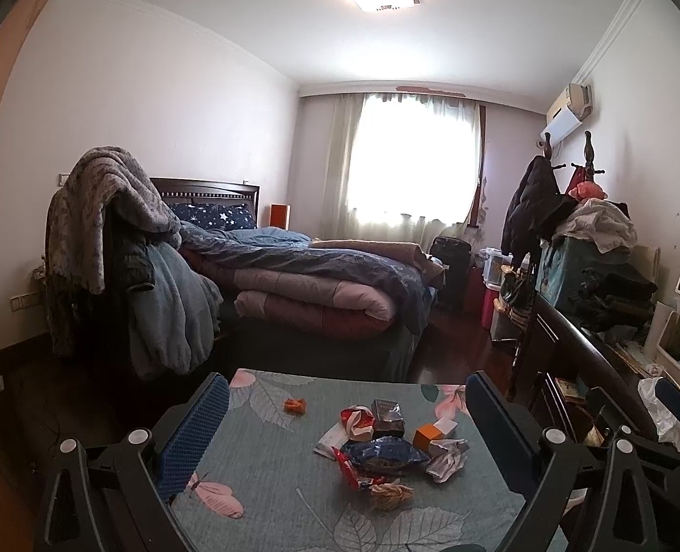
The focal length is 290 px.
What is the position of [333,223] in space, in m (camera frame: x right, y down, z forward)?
(-0.087, -0.654, 3.594)

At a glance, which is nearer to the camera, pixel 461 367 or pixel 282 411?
pixel 282 411

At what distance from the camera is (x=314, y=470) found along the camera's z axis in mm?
380

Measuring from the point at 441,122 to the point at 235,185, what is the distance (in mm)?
2450

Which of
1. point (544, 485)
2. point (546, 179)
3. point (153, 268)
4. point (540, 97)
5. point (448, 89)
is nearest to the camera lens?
point (544, 485)

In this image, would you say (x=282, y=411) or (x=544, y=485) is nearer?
(x=544, y=485)

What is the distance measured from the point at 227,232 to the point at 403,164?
2149 millimetres

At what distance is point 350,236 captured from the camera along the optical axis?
3.55 m

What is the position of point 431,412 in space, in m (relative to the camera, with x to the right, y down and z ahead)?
(0.196, 0.293, 0.552)

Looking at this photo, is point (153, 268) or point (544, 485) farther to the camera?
point (153, 268)

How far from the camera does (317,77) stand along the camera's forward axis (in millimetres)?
3083

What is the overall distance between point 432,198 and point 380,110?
50.90 inches

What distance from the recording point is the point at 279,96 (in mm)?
3114

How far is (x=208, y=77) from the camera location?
81.62 inches

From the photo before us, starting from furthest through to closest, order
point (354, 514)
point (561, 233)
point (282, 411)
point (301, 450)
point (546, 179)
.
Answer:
point (546, 179) → point (561, 233) → point (282, 411) → point (301, 450) → point (354, 514)

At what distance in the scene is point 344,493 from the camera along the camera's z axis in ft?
1.11

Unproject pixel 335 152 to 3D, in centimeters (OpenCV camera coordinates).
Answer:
(-6.1, -156.1, 344.2)

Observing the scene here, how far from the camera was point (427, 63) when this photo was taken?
91.29 inches

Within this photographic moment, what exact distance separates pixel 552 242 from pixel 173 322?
1.58 meters

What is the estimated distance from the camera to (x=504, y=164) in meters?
2.77

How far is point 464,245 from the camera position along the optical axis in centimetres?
287.4

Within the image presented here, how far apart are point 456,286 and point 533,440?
308.1cm

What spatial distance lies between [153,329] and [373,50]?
119.19 inches
